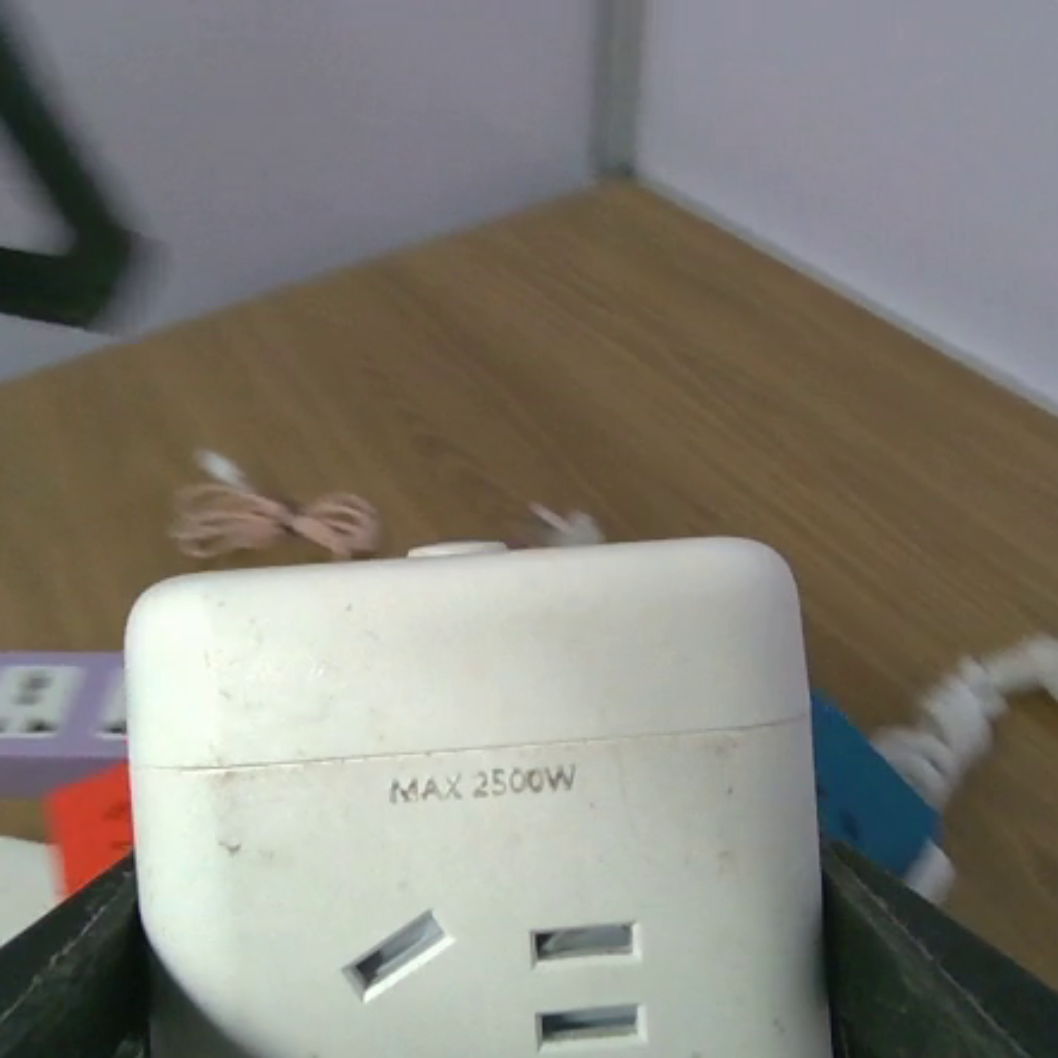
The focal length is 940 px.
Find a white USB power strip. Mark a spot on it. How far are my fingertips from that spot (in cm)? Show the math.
Where the fingertips would meet: at (493, 898), depth ≈ 9.6 cm
White USB power strip: at (476, 834), depth ≈ 7.1 cm
Forward = object depth - fingertip depth = 7.1 - 9.6 = -2.5 cm
Right of the fingertips ≈ -0.1 cm
Down from the fingertips ≈ -1.3 cm
Straight-line distance = √(forward² + right² + down²) = √((-2.5)² + (-0.1)² + (-1.3)²) = 2.8 cm
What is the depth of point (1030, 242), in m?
0.506
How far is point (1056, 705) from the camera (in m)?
0.373
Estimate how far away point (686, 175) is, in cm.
71.9
